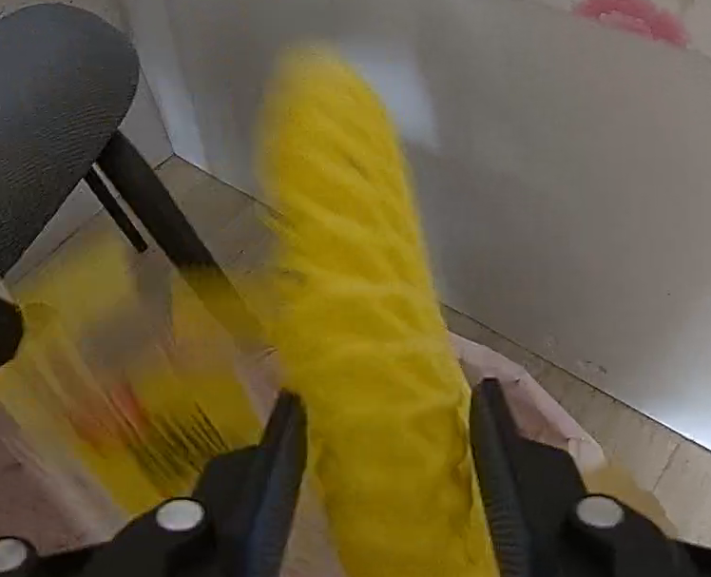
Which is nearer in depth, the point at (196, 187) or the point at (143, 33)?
The point at (196, 187) and the point at (143, 33) differ in depth, and the closer of them is the point at (143, 33).

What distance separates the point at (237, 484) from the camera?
The photo places the point at (237, 484) at a depth of 8.8cm.

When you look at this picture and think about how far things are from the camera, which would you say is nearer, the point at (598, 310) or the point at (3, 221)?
Comparing the point at (598, 310) with the point at (3, 221), the nearer to the camera is the point at (3, 221).

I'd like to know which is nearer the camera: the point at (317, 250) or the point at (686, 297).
In the depth comparison of the point at (317, 250) and the point at (686, 297), the closer one is the point at (317, 250).

